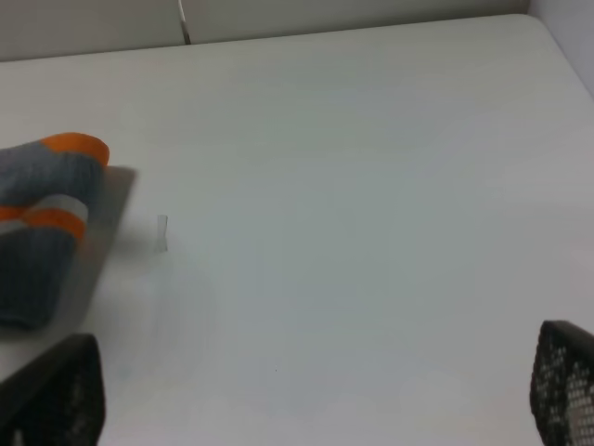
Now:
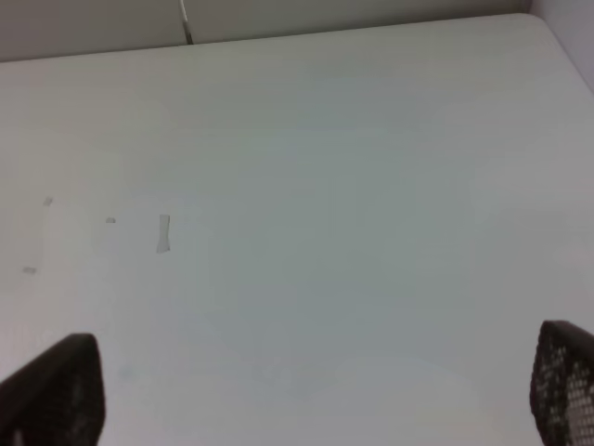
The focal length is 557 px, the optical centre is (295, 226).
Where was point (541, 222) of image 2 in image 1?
[540, 223]
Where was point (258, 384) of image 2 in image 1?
[257, 385]
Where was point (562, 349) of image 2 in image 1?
on the gripper
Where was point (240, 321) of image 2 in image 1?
[239, 322]
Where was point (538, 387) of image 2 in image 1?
on the gripper
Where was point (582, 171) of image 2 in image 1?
[581, 171]
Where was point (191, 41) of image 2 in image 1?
[189, 41]
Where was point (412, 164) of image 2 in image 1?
[411, 165]
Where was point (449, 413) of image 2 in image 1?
[449, 415]
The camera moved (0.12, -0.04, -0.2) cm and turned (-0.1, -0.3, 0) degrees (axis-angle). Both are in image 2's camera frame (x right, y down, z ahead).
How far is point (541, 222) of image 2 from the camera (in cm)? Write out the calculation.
In image 1: (540, 223)
Lens distortion: small
Corrected for the turn = (540, 223) rotated by (0.1, 0.3, 0) degrees = (543, 222)
Shift in x = 543 - 541 = 2 px, too small to triangulate
Depth by eye ≈ 45.1 cm
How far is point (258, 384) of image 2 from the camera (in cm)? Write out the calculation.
In image 1: (257, 385)
Lens distortion: small
Corrected for the turn = (257, 385) rotated by (0.1, 0.3, 0) degrees = (260, 384)
Shift in x = 260 - 258 = 2 px, too small to triangulate
Depth by eye ≈ 37.9 cm
